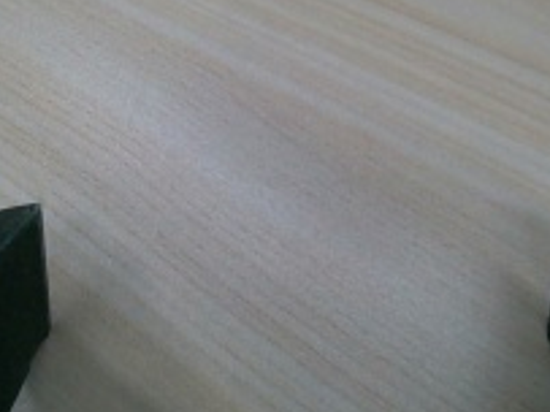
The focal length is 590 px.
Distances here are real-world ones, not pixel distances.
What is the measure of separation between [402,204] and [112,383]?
0.061 m

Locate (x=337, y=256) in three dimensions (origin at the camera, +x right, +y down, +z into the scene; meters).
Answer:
(0.011, 0.009, 0.108)

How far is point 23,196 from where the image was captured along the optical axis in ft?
0.358

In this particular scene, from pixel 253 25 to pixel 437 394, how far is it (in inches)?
3.34

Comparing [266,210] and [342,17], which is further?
[342,17]

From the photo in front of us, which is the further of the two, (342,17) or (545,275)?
(342,17)

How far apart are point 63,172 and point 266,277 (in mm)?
45

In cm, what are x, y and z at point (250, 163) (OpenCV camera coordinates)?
(-0.5, -0.8, 11.5)

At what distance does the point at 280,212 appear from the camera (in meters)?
0.111

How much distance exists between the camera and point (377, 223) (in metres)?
0.111

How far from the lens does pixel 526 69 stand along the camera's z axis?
13.0cm

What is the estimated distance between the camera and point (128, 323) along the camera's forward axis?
100 mm

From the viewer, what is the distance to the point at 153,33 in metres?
0.129

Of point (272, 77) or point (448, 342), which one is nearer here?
point (448, 342)

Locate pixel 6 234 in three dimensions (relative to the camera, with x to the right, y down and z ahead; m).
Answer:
(-0.033, 0.004, 0.071)

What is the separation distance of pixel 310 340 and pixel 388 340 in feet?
0.044

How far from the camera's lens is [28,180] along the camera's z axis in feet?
0.365

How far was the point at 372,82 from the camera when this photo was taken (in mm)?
126

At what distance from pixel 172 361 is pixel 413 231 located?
0.049 m

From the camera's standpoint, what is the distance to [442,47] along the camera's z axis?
0.432 feet

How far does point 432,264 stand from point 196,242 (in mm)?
43
